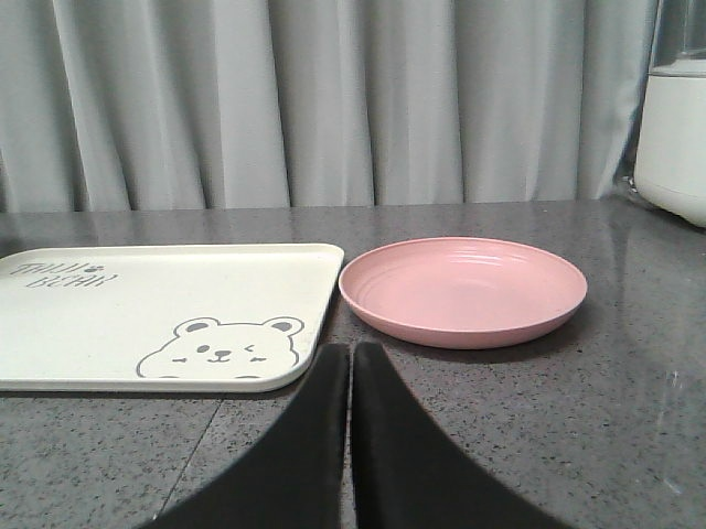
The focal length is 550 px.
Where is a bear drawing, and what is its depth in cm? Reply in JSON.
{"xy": [206, 347], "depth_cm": 41.3}
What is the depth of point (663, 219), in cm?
66.4
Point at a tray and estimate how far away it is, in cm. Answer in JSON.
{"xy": [118, 319], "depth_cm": 47.0}
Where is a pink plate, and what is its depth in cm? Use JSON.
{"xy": [452, 292], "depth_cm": 47.9}
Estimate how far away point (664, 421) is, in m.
0.314
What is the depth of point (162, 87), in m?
0.772
